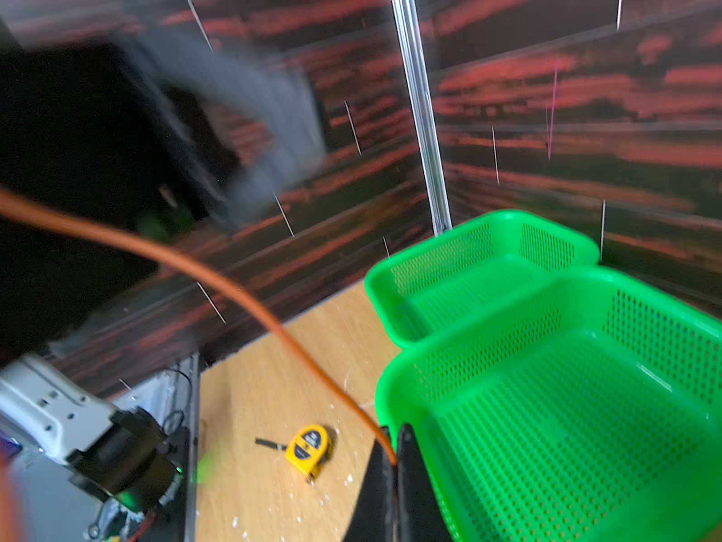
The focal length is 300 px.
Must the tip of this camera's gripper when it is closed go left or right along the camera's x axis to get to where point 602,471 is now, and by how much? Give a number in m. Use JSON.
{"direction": "right", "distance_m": 0.255}

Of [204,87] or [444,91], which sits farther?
[444,91]

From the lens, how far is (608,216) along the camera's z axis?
1.525 ft

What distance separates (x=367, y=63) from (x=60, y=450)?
2.641ft

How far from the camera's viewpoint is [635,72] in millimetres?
358

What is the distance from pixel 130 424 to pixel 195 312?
34.6 centimetres

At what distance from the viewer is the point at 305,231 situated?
0.787m

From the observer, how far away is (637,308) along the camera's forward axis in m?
0.353

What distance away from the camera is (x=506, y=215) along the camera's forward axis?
2.082 ft

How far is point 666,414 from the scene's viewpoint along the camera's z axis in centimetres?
32.4

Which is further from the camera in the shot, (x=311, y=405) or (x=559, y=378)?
(x=311, y=405)

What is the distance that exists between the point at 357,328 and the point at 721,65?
2.061 feet

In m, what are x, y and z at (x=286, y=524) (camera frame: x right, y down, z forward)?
(-0.092, 0.299, 0.395)

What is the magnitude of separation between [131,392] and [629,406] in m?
0.931

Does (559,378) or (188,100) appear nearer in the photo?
(188,100)

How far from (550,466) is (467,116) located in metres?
0.630

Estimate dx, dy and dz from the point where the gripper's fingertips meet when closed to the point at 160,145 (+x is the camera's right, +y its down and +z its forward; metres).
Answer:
(-0.075, -0.089, 0.012)

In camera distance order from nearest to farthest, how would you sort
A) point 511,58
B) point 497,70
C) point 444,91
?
point 511,58 → point 497,70 → point 444,91

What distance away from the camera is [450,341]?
409 millimetres

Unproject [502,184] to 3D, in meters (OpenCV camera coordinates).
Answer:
(0.321, -0.180, 0.650)

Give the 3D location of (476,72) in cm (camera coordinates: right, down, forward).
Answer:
(23.5, -37.4, 58.6)

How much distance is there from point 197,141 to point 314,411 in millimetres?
485

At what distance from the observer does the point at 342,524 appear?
371 mm

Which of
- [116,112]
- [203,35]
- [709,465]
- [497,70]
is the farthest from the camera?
[203,35]

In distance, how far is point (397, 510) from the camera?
6.8 cm

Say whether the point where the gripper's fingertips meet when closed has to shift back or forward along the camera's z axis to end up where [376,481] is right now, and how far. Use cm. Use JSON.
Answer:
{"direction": "back", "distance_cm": 2.2}

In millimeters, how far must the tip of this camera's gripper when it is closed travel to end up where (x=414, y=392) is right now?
342
